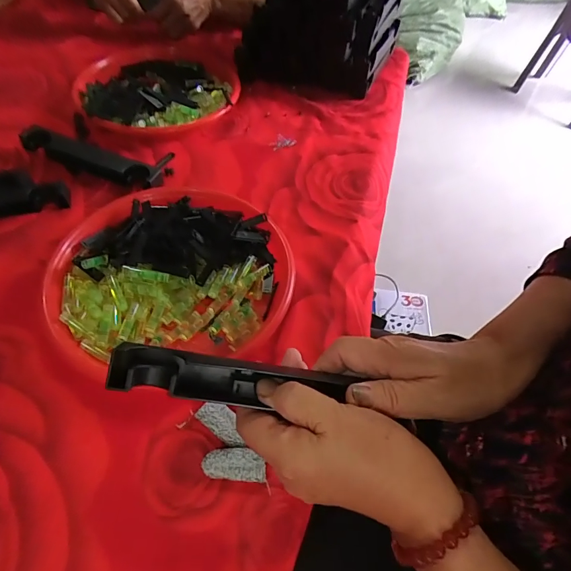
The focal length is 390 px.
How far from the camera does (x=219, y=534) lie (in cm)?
30.6

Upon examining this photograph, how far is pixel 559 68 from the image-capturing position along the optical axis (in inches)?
85.24

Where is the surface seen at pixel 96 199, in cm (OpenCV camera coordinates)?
(-24.3, -11.0, 50.3)

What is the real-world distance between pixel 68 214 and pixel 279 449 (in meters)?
0.42

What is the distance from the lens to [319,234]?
1.619 feet

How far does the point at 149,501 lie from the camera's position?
31.5 centimetres

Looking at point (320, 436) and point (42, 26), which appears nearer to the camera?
point (320, 436)

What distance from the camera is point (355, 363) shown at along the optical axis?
10.75 inches

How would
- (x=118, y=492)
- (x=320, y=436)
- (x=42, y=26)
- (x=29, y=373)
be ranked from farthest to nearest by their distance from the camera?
(x=42, y=26), (x=29, y=373), (x=118, y=492), (x=320, y=436)

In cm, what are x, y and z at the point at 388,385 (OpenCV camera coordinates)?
(6.7, 6.6, 25.7)

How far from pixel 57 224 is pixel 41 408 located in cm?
22.9

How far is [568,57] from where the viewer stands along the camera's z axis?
7.036 feet

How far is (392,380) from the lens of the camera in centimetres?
26.0

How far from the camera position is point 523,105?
2255mm

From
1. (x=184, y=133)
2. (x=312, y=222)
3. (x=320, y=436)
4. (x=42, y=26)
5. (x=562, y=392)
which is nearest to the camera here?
(x=320, y=436)

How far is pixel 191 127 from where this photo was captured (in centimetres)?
56.6

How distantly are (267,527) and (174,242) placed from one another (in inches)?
11.24

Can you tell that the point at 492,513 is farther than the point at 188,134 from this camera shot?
No

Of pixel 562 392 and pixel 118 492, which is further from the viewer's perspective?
pixel 118 492

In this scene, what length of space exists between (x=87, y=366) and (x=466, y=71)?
8.928ft

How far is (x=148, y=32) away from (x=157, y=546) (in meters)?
0.81

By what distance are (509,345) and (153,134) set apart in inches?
20.17

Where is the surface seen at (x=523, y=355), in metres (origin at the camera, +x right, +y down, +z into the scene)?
(0.168, 0.050, 0.276)
